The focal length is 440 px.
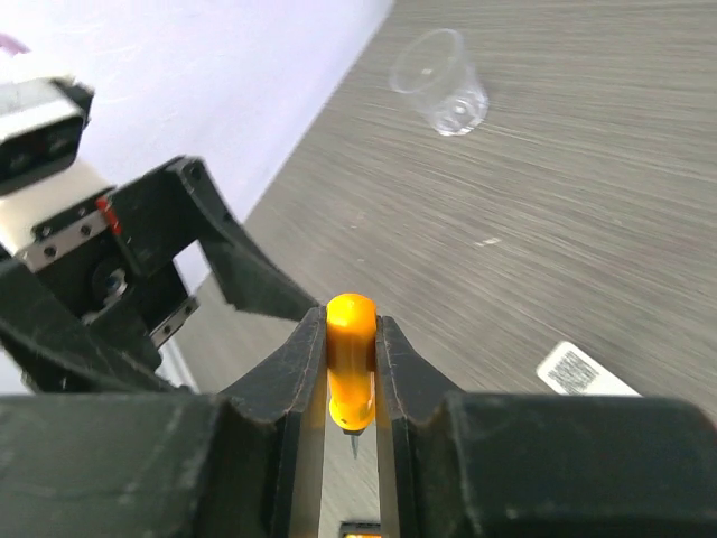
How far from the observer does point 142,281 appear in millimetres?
257

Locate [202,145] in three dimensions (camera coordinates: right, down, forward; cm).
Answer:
(-25.4, -19.9, 70.4)

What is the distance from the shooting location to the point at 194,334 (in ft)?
2.268

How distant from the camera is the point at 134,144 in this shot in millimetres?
651

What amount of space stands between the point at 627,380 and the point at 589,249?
11.0cm

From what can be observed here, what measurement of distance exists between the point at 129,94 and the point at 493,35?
1.653ft

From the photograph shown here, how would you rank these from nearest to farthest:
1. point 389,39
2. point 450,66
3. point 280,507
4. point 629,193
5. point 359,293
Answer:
point 280,507
point 629,193
point 450,66
point 359,293
point 389,39

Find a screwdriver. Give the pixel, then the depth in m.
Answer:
[350,363], 0.137 m

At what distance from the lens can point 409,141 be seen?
1.835 feet

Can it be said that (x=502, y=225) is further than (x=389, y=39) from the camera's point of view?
No

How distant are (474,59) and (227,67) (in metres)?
0.377

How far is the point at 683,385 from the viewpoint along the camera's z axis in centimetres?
29.0

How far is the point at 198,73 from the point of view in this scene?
2.160 feet

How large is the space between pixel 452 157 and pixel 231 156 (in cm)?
40.3

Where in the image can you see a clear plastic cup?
[439,82]

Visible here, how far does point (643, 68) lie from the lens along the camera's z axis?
400mm

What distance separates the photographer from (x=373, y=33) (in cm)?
72.6

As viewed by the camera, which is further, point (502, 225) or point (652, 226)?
point (502, 225)

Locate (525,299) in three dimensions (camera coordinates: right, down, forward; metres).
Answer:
(0.144, 0.027, 0.381)
